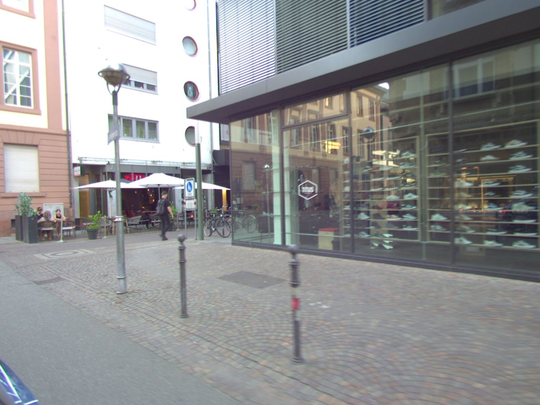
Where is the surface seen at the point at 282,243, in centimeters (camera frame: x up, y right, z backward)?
(-106, 35, -929)

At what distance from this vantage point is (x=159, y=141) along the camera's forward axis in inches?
821

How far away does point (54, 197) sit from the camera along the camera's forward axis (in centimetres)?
1689

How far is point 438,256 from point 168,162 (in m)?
17.8

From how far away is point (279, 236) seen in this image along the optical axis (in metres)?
9.56

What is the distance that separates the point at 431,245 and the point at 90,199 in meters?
18.3

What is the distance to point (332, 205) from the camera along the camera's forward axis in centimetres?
1198

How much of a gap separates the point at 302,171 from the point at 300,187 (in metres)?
0.47

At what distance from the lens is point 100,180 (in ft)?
61.9

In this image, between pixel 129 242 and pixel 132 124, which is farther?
pixel 132 124

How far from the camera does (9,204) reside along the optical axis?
15644 mm

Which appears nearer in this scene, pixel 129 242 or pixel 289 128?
pixel 289 128

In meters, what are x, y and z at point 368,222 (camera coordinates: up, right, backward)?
(-0.51, 2.54, -8.85)

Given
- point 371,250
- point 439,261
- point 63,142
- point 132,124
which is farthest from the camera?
point 132,124

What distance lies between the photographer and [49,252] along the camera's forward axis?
10514mm

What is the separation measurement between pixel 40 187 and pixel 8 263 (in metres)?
8.97

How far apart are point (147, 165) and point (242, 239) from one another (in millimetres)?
10756

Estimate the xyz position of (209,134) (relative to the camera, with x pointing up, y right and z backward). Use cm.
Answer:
(443, -408, -2331)

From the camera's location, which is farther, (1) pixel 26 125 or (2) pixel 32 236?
(1) pixel 26 125

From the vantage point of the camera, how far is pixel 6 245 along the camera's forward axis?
12.9 meters

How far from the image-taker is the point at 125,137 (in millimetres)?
19603

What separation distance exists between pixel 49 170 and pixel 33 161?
2.47ft

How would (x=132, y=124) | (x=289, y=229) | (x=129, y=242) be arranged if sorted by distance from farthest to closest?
(x=132, y=124)
(x=129, y=242)
(x=289, y=229)
